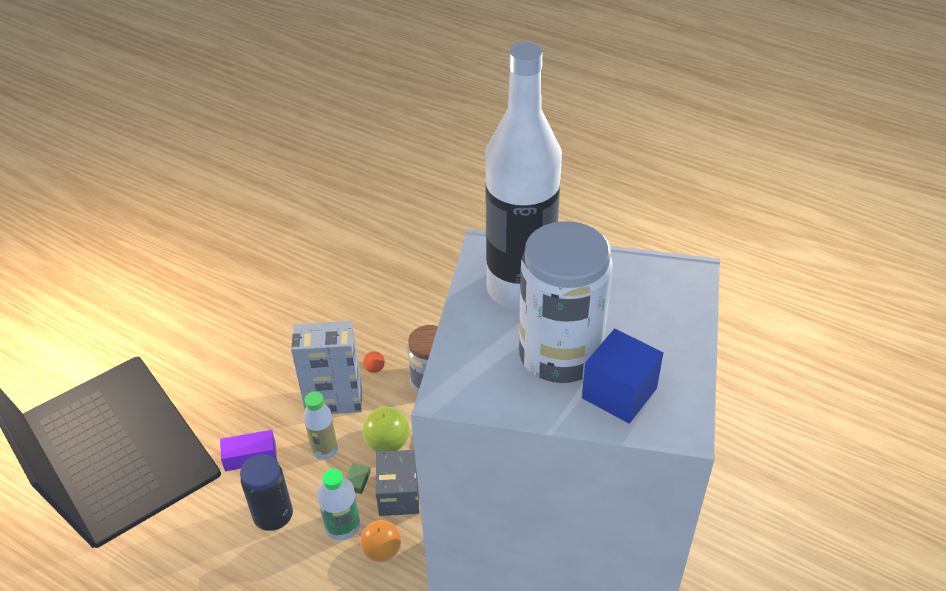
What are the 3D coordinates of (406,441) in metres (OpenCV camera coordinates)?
(-0.115, 0.251, 1.681)

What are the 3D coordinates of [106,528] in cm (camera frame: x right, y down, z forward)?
(-59.6, 37.9, 158.8)

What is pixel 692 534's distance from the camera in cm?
103.1

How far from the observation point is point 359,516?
160.9 centimetres

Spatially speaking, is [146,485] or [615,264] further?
[146,485]

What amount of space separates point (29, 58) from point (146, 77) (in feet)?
1.160

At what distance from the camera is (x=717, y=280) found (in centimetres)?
110.4

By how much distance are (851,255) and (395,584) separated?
116.4cm

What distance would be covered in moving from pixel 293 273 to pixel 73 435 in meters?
0.532

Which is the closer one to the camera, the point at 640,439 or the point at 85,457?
the point at 640,439

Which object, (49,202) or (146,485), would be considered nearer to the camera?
(146,485)

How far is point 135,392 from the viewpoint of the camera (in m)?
1.786

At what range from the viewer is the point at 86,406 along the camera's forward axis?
1764 millimetres

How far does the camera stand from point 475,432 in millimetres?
978

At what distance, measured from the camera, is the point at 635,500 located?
100.7cm

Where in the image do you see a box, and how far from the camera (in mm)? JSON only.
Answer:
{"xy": [246, 448], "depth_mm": 1663}

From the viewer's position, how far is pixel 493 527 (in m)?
1.099

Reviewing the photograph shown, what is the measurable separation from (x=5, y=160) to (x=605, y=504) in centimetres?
185.8
